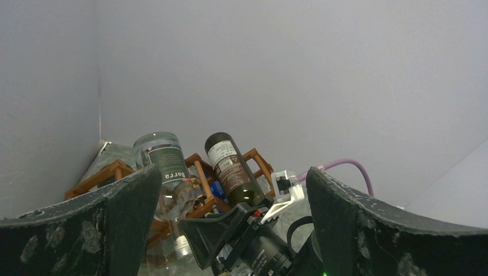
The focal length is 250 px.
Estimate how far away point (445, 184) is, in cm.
88.9
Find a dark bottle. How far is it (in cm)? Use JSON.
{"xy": [243, 191], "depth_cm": 49.1}
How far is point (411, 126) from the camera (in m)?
0.77
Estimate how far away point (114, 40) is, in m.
0.62
